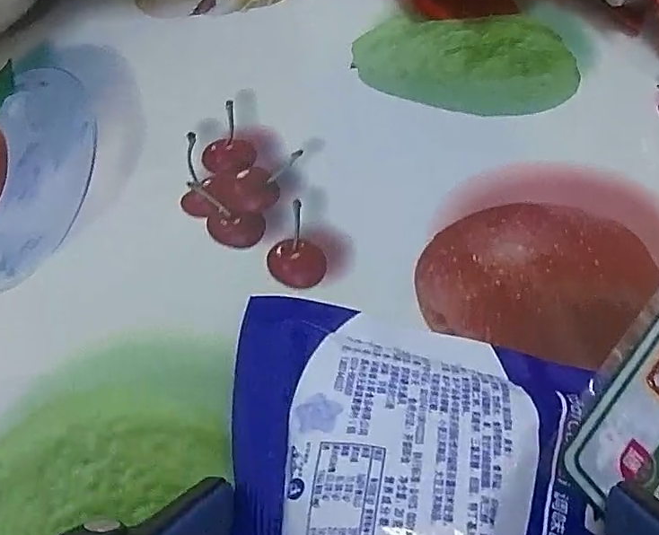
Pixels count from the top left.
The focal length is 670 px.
Input: Please compare the spot at (279, 351) and the spot at (535, 255) and say which is nearer to the camera.
Output: spot at (279, 351)
Input: farther from camera: the spot at (438, 395) or the spot at (396, 232)?
Output: spot at (396, 232)
Input: Distance of the blue packet at (407, 479) from camera < 20cm? Yes or no? Answer absent if you can't see it.
Output: yes
